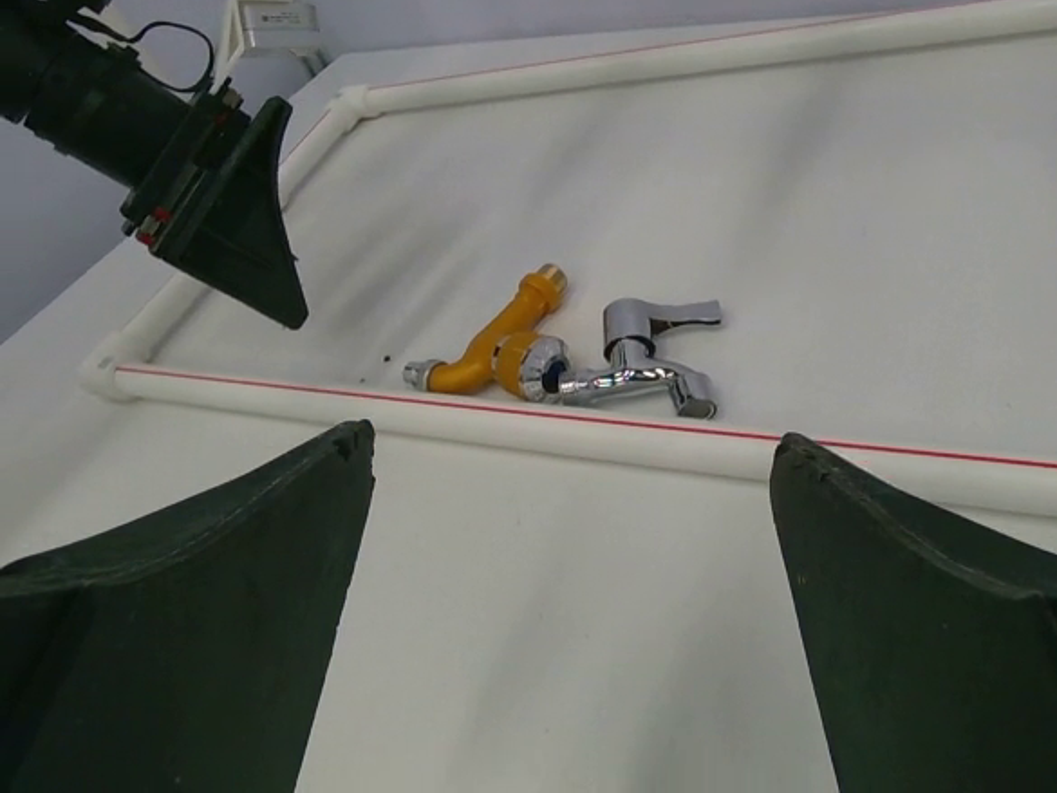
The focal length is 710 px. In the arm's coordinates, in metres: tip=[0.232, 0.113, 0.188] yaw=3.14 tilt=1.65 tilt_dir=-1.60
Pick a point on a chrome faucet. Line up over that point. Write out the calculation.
Chrome faucet: at (633, 324)
Where the gripper would land: (716, 711)
Gap right in the picture ≈ -0.015 m
Gap up in the picture ≈ 0.192 m
Picture right, in the arm's axes = (cos(yaw), sin(yaw)) = (cos(3.14), sin(3.14)) = (-1.000, 0.002)
Picture up, in the arm's axes = (-sin(yaw), cos(yaw)) = (-0.002, -1.000)
Move = gap right × picture right + gap up × picture up = -0.015 × (-1.000, 0.002) + 0.192 × (-0.002, -1.000) = (0.015, -0.192) m
New position = tip + move = (0.232, 0.113) + (0.015, -0.192) = (0.247, -0.079) m
Distance to move = √(0.015² + (-0.192)²) = 0.193 m
Lined up already (within 0.02 m)? 0.193 ≥ 0.02, so no
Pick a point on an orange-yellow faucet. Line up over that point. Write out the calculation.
Orange-yellow faucet: at (499, 349)
Where the gripper would land: (716, 711)
Gap right in the picture ≈ -0.089 m
Gap up in the picture ≈ 0.187 m
Picture right, in the arm's axes = (cos(yaw), sin(yaw)) = (cos(3.14), sin(3.14)) = (-1.000, 0.002)
Picture up, in the arm's axes = (-sin(yaw), cos(yaw)) = (-0.002, -1.000)
Move = gap right × picture right + gap up × picture up = -0.089 × (-1.000, 0.002) + 0.187 × (-0.002, -1.000) = (0.089, -0.187) m
New position = tip + move = (0.232, 0.113) + (0.089, -0.187) = (0.321, -0.074) m
Distance to move = √(0.089² + (-0.187)²) = 0.207 m
Lined up already (within 0.02 m)? 0.207 ≥ 0.02, so no
